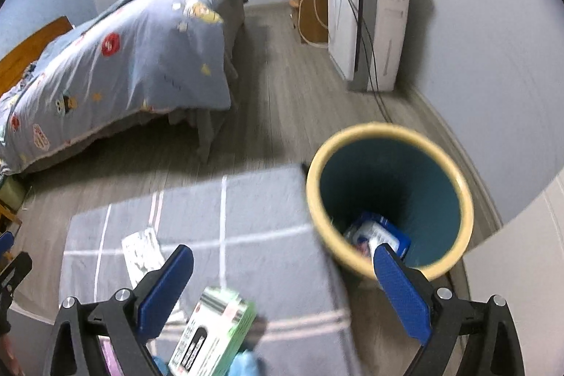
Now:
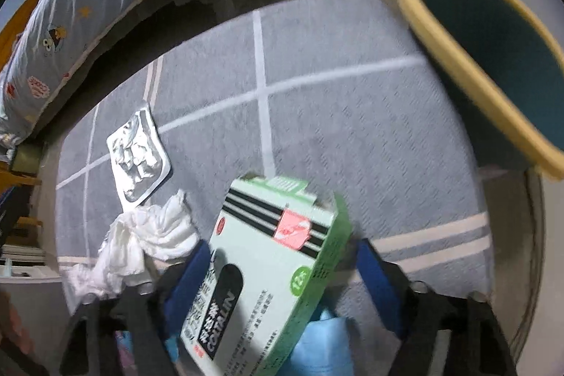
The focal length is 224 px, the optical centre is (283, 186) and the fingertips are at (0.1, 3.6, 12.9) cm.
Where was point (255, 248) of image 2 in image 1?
[213, 319]
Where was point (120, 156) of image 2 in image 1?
[134, 258]
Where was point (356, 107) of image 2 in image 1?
[269, 256]
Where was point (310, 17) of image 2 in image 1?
[254, 193]
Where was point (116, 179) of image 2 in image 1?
[129, 270]
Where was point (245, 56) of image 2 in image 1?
[215, 215]
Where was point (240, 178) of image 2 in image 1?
[208, 288]
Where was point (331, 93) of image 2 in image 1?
[257, 248]
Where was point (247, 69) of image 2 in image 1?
[215, 224]
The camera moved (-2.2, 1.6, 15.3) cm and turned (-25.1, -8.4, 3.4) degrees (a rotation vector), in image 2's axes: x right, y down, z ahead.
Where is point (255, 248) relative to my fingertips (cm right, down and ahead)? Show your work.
Match in image 1: (213, 319)
Lens distortion: too large to triangulate
Estimated depth ≈ 10.7 cm
Right of the camera ≈ -1.4 cm
Down from the camera ≈ 3.1 cm
From the fingertips = (right, down, depth) - fingertips = (-1.4, 3.1, 10.7) - (0.1, 3.6, 12.9) = (-1.5, -0.5, -2.2) cm
Would the fingertips close on that exact spot? maybe
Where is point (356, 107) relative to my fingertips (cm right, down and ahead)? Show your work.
Match in image 1: (269, 256)
Lens distortion: too large to triangulate
Estimated depth ≈ 13.4 cm
Right of the camera ≈ 4.8 cm
Down from the camera ≈ -5.2 cm
From the fingertips = (right, down, depth) - fingertips = (4.8, -5.2, 13.4) - (0.1, 3.6, 12.9) = (4.7, -8.8, 0.5) cm
Would the fingertips close on that exact spot? no
